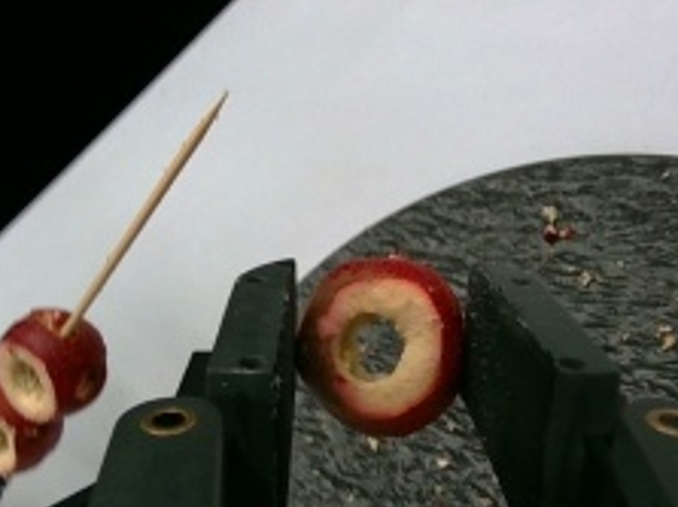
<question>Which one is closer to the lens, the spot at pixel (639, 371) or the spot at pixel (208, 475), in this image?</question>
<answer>The spot at pixel (208, 475)</answer>
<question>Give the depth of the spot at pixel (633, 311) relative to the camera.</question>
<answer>Around 18.3 centimetres</answer>
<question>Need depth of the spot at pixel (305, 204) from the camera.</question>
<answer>Around 31.2 centimetres</answer>
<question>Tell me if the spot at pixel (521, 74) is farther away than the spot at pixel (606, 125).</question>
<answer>Yes</answer>
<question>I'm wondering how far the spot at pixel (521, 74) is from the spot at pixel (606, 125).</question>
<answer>Around 5.9 centimetres</answer>
